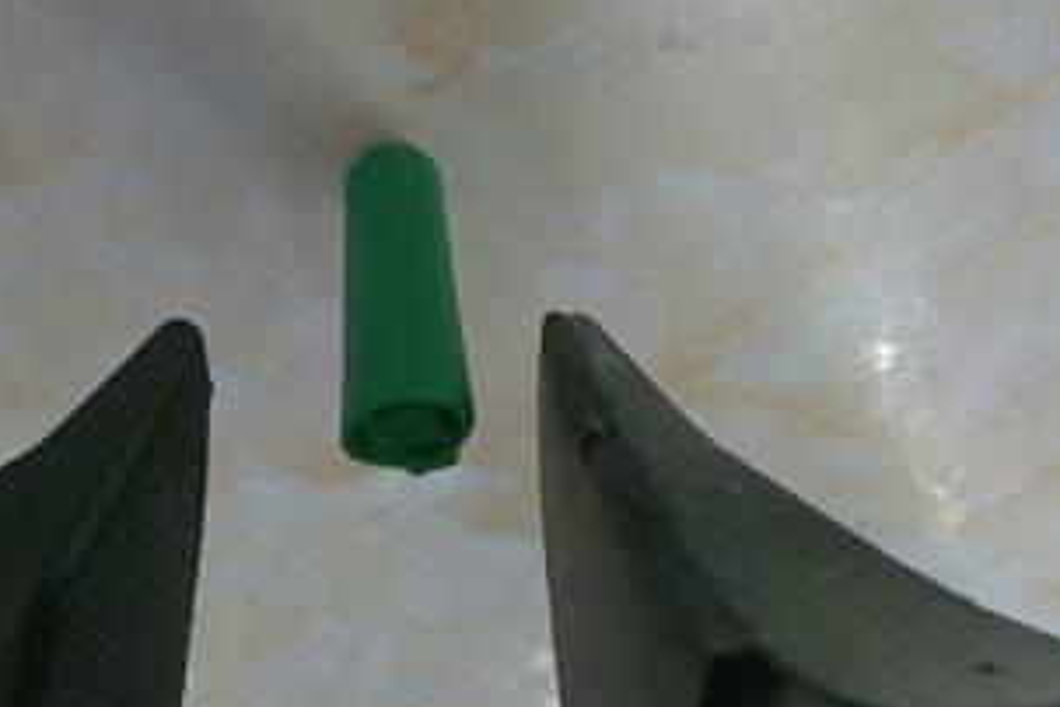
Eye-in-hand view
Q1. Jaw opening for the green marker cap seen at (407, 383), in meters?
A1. Best guess: 0.011 m.

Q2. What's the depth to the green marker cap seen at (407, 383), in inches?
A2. It's roughly 5.3 in from the lens.

